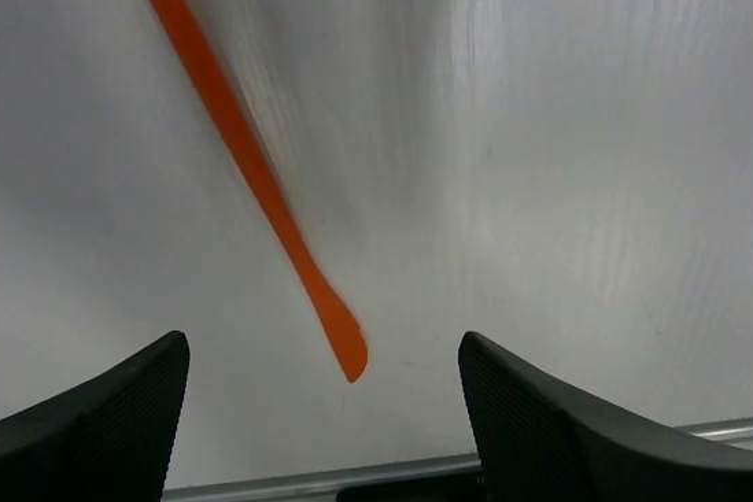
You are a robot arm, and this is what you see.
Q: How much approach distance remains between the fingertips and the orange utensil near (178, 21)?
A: 4.8 centimeters
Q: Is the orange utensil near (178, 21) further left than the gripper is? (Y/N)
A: Y
